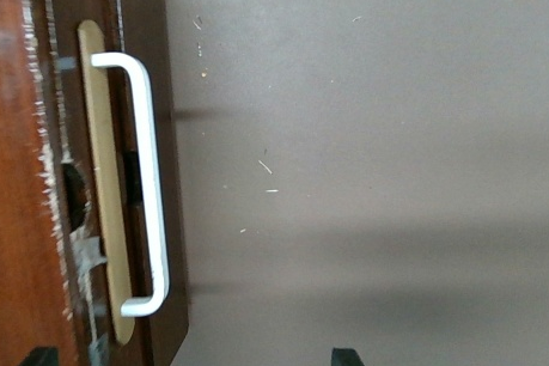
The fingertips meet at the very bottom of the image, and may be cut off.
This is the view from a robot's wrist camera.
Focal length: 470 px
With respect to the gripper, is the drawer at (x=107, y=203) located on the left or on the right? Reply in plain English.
In this image, the drawer at (x=107, y=203) sits on the gripper's left.

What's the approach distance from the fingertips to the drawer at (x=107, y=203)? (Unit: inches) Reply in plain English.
For the fingertips to be even with the drawer at (x=107, y=203), the arm must advance 4.8 in.

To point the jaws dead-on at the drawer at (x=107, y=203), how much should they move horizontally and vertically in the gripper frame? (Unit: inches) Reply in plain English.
In the gripper frame, pointing the fingers straight at the drawer at (x=107, y=203) calls for a shift of 2.4 in to the left and 1.6 in up.

